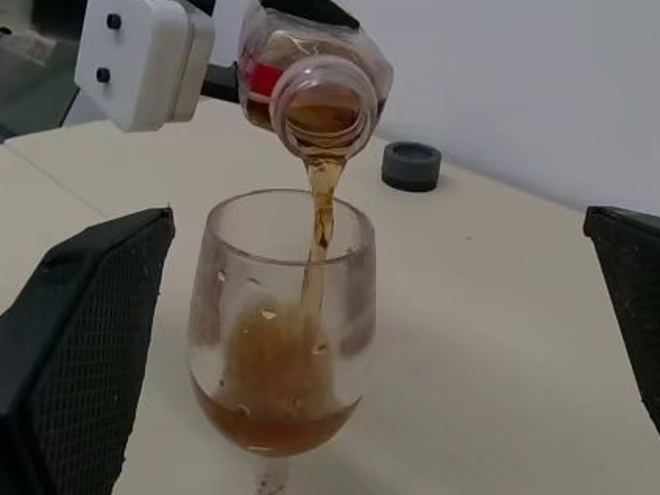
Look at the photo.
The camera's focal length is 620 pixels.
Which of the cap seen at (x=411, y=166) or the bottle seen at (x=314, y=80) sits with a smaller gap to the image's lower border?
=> The cap
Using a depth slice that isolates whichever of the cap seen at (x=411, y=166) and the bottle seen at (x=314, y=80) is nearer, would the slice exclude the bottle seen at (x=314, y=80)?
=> No
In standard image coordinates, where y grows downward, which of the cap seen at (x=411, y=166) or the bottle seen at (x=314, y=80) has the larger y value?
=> The cap
